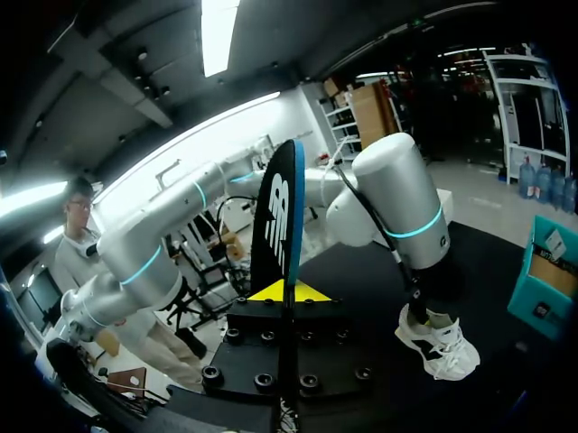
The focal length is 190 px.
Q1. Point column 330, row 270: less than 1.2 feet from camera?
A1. no

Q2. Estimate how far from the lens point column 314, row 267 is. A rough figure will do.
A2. ~3 feet

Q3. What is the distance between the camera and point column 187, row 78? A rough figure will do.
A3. ~9 feet

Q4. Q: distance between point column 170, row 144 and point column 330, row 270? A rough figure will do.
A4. ~16 feet

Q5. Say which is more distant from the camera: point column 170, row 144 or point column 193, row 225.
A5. point column 170, row 144

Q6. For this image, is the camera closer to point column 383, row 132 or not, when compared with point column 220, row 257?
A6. no

